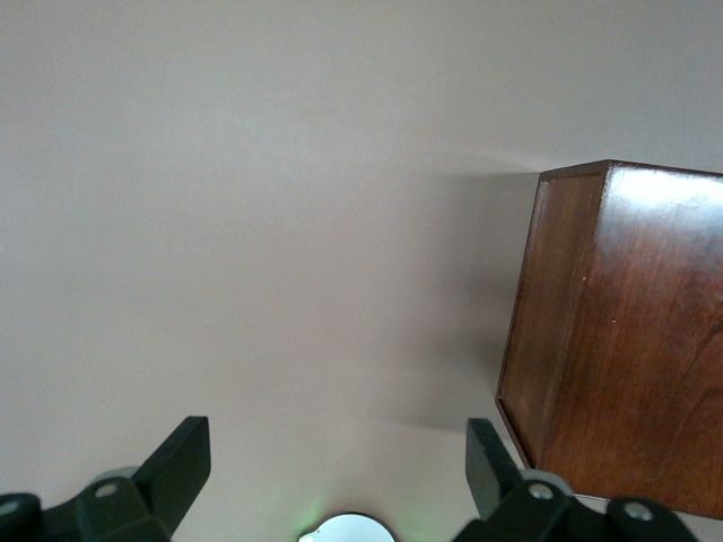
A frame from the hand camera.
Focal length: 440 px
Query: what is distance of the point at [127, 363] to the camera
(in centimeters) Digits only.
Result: 71.6
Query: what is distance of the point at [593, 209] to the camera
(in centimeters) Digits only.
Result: 42.2
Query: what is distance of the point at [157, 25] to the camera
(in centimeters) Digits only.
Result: 62.1
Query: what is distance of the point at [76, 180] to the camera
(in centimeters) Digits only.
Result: 67.0
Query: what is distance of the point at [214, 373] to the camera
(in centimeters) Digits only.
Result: 70.6
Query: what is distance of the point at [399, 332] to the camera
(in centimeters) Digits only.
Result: 66.9
